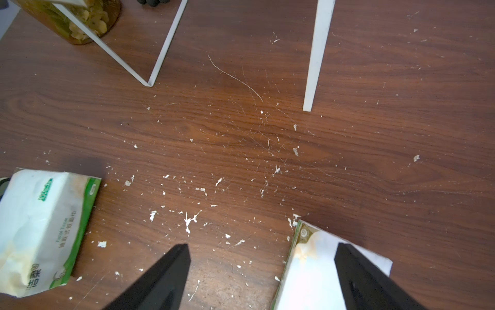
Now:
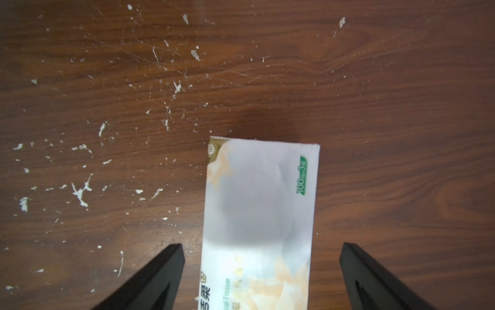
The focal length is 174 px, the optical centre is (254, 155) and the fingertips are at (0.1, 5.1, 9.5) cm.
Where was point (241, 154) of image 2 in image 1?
[327, 246]
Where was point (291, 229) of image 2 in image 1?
out of view
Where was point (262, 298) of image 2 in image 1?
out of view
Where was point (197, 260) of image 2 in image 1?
out of view
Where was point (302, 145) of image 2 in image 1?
[376, 255]
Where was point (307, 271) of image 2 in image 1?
out of view
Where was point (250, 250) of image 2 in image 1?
out of view
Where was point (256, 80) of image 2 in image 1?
[337, 181]
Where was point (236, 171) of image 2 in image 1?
[320, 258]
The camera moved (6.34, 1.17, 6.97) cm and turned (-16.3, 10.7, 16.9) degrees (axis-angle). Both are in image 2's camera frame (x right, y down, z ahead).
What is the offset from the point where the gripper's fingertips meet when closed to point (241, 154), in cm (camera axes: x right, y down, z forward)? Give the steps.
Match in image 1: (327, 246)
Lens distortion: small
Without the rotation = (327, 246) rotated by (16.3, -10.7, -16.9) degrees = (300, 170)
Parallax in x = 300 - 241 = 59 px
Pixels from centre = 300 - 254 = 46 px
Depth = (focal length · move right - pixels from centre · move ahead) / parallax = (174 · 6.34 - 46 · 6.97) / 59 = (1103.16 - 320.62) / 59 = 782.54 / 59 = 13.3 cm
Right of the camera = (x - centre x) · depth / focal length = (241 - 254) · 13.3 / 174 = -1.0 cm
Down from the camera = (y - centre y) · depth / focal length = (154 - 155) · 13.3 / 174 = -0.1 cm
From the fingertips = (right, down, depth) - fingertips = (-1.0, -0.1, 13.3) - (0.1, 5.1, 9.5) = (-1.1, -5.2, 3.8) cm
If I closed now, would that point be between the fingertips? no
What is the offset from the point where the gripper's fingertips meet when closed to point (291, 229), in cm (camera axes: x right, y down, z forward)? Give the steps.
Match in image 1: out of view, so can't triangulate
Estimated depth ≈ 13.6 cm
Right of the camera ≈ 2.9 cm
Down from the camera ≈ 5.4 cm
From the fingertips = (right, down, depth) - fingertips = (2.9, 5.4, 13.6) - (0.1, 5.1, 9.5) = (2.8, 0.3, 4.1) cm
If I closed now, would that point be between the fingertips? no
